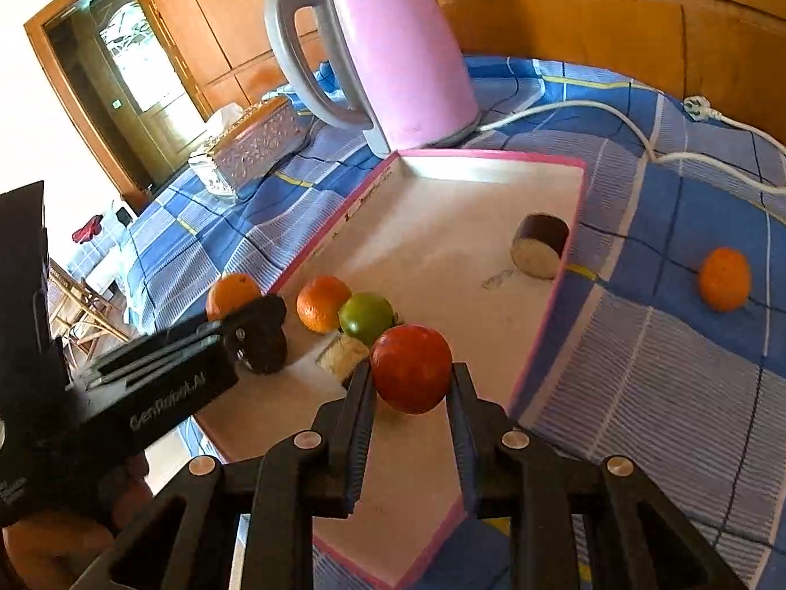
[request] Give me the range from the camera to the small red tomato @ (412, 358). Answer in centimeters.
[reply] Roughly 10.7 cm.
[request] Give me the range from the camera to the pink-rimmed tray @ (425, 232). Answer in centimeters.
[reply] Roughly 28.1 cm.
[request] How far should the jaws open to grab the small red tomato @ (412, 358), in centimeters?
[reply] Roughly 2.6 cm.
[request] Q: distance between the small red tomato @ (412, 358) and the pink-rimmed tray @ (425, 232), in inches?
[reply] Roughly 7.3 in.
